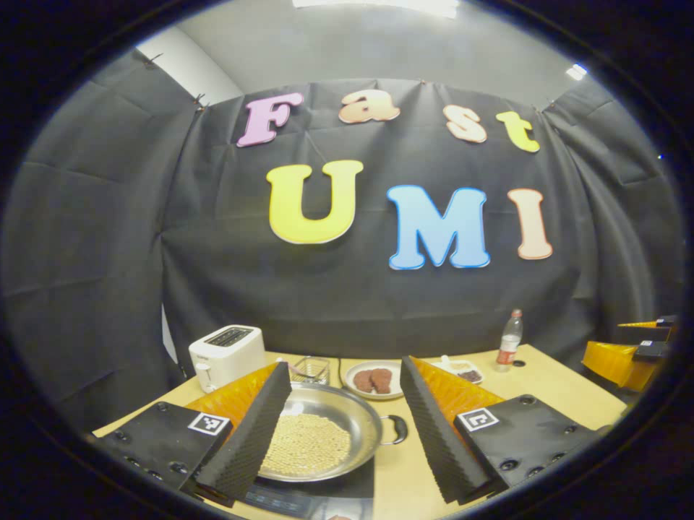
Let me know the depth of the surface at column 148, row 189. Round it. Don't use digits. -> sixty-nine centimetres
Tell me the distance between the surface at column 331, row 297 and the surface at column 148, row 189. Round it. Don't use digits. -> ninety-six centimetres
What's the distance to the surface at column 345, row 147 from the camera position? Round it. Don't use digits. -> sixty-seven centimetres
distance from camera to the surface at column 504, row 308? Round it. Don't use digits. -> sixty-five centimetres
Estimate how far from the lens the surface at column 340, row 341 is. Round it. Don't use digits. -> sixty-nine centimetres
Estimate how far the surface at column 340, row 341 lies from the surface at column 377, row 188 in the physical scene. Round it. Don't use digits. -> fifty-five centimetres
